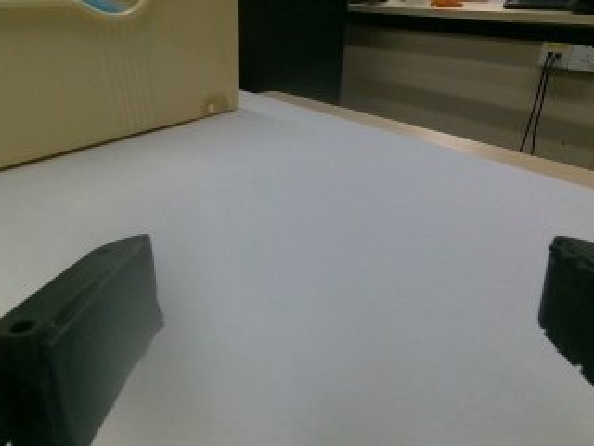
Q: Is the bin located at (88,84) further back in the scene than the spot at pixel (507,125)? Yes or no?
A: No
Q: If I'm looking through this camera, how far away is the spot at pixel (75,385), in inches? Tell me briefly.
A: 2.5 in from the camera.
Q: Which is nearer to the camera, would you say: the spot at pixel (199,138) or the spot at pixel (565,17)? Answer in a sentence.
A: The nearer one is the spot at pixel (199,138).
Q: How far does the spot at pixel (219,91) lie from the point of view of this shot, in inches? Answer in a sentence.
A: I'd say 22.0 in.
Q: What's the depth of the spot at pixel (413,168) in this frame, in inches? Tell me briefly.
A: Approximately 15.8 in.
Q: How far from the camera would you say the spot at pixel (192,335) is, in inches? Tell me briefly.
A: Somewhere near 8.8 in.
